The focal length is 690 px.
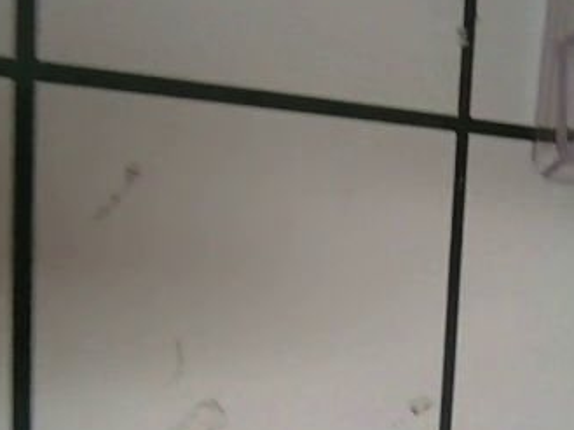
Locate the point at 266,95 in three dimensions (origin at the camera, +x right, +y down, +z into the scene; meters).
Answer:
(-0.004, -0.025, 0.153)

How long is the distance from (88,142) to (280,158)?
0.132 feet

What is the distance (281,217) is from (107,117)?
0.136ft

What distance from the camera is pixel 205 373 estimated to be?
0.484ft

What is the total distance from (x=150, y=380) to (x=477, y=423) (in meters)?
0.09

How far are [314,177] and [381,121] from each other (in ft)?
0.07

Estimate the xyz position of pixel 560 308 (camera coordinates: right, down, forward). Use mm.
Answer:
(75, 25, 184)

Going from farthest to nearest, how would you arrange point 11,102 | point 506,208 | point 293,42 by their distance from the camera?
point 506,208 > point 293,42 > point 11,102

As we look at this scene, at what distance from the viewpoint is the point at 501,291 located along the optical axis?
0.18m

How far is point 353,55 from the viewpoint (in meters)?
0.16

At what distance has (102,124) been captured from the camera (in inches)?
5.52

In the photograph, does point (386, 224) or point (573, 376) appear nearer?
point (386, 224)

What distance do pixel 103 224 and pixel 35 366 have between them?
3.1 centimetres

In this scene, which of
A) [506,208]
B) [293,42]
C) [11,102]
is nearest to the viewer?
[11,102]

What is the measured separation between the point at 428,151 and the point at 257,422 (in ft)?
0.25

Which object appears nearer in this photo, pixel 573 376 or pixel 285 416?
pixel 285 416

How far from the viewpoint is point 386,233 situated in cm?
16.4

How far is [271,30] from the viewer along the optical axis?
0.503ft

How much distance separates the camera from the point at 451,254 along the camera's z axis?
0.559 feet

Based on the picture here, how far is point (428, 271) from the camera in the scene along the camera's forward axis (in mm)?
168

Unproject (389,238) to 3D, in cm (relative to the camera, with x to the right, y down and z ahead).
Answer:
(2.5, 0.6, 16.4)

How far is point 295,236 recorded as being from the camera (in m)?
0.15
